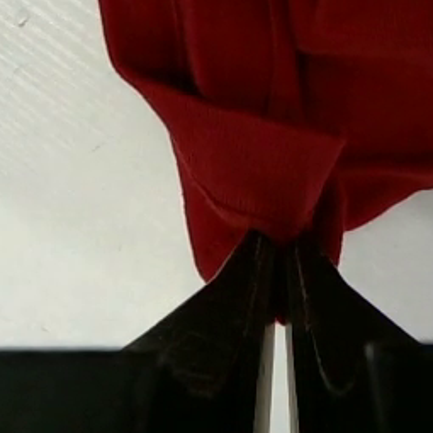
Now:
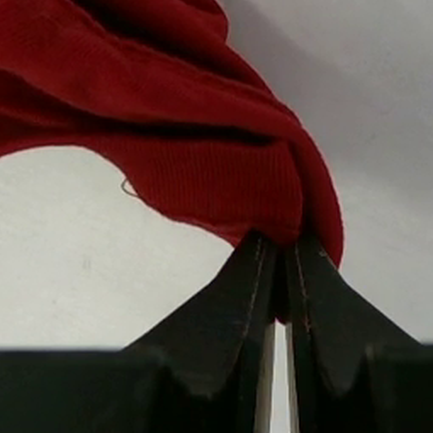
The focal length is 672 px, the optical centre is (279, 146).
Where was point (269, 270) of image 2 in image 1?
on the gripper
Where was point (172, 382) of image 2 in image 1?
on the gripper
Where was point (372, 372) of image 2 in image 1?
on the gripper
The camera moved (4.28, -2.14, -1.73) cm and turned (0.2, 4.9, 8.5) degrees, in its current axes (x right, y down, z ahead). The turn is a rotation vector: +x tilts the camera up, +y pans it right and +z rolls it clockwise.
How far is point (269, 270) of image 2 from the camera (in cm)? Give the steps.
Match in image 1: it moves with the camera, so can't triangulate
Depth by eye ≈ 12.2 cm
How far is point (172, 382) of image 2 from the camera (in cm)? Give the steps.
Match in image 1: it moves with the camera, so can't triangulate
Depth by eye ≈ 4.0 cm
